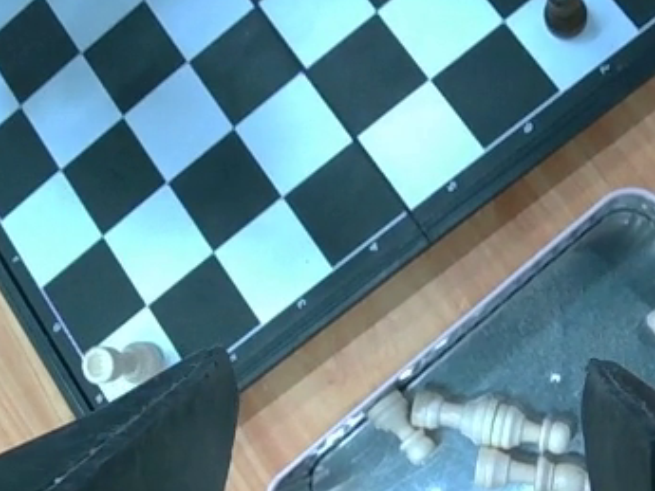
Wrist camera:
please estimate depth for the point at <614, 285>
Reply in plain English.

In this image, the depth of the point at <614, 285> is roughly 295 millimeters.

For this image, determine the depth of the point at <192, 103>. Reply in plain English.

From the lens, the point at <192, 103> is about 342 millimeters away.

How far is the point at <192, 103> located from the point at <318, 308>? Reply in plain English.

Between the point at <192, 103> and the point at <318, 308>, the distance is 100 millimeters.

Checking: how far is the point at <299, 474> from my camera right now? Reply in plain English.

The depth at the point at <299, 474> is 299 millimeters.

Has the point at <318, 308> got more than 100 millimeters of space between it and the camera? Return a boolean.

True

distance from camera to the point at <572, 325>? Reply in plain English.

The point at <572, 325> appears at a camera distance of 298 millimeters.

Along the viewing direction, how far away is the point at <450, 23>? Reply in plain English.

The camera sees the point at <450, 23> at a depth of 310 millimeters.

